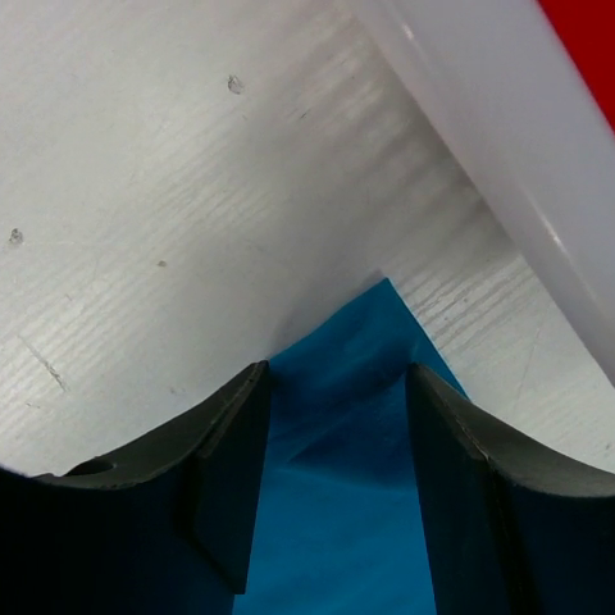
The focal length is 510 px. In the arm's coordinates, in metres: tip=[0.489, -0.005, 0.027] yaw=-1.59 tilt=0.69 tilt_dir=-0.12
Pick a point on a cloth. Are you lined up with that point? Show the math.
Cloth: at (338, 545)
Going straight down, the gripper lands at: (335, 366)
Gap right in the picture ≈ 0.002 m
Gap up in the picture ≈ -0.069 m
Picture right, in the arm's axes = (cos(yaw), sin(yaw)) = (cos(-1.59), sin(-1.59)) = (-0.019, -1.000)
Picture up, in the arm's axes = (-sin(yaw), cos(yaw)) = (1.000, -0.019)
Move = gap right * picture right + gap up * picture up = 0.002 * (-0.019, -1.000) + (-0.069) * (1.000, -0.019) = (-0.069, -0.001) m
Target = tip + move = (0.489, -0.005) + (-0.069, -0.001) = (0.420, -0.006) m
Distance to move = sqrt((-0.069)^2 + (-0.001)^2) = 0.069 m
Lined up (within 0.02 m)? 0.069 >= 0.02, so no
